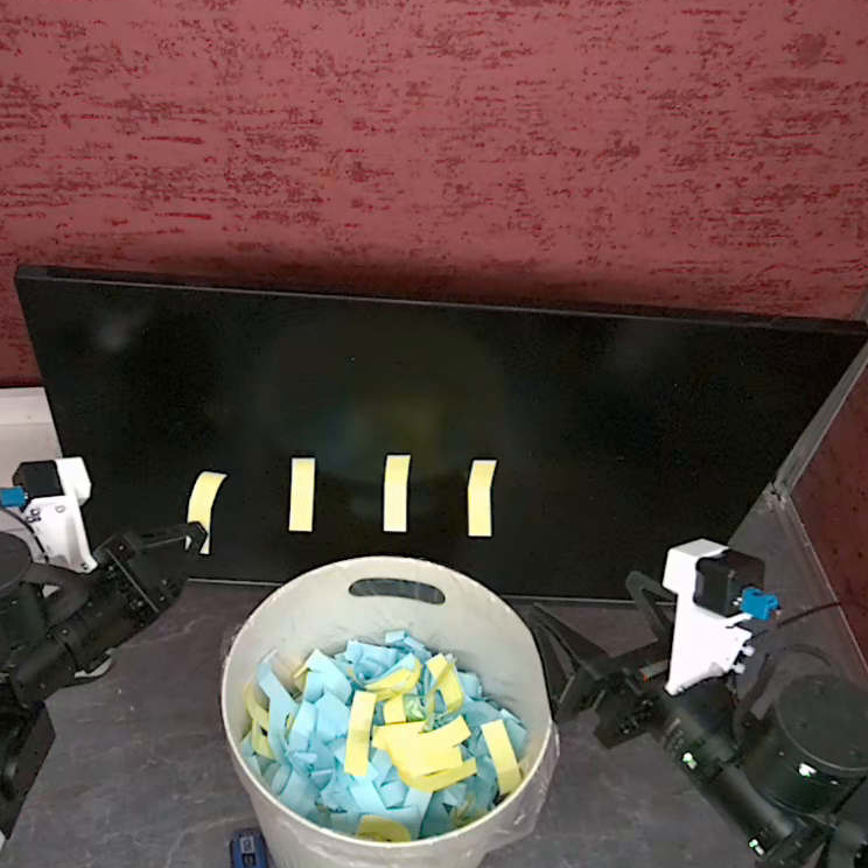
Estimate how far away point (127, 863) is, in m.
0.873
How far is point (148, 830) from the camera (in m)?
0.895
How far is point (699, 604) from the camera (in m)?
0.504
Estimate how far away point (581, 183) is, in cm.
93.2
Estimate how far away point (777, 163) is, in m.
0.920
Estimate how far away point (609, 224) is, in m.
0.974
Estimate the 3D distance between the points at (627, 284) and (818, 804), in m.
0.754
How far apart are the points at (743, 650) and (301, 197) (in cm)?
69.6
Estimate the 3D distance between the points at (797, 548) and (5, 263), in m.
1.124
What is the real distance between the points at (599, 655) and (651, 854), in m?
0.465
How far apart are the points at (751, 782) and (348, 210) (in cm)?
73.6
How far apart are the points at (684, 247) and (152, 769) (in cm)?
86.1
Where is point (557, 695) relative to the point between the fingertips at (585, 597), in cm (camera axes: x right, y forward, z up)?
-3.2, -4.7, -6.3
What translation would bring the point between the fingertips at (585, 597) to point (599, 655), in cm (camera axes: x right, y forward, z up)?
-1.5, -8.5, -3.1
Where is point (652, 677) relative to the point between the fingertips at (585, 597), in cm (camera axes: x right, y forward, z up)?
1.5, -9.3, -4.3
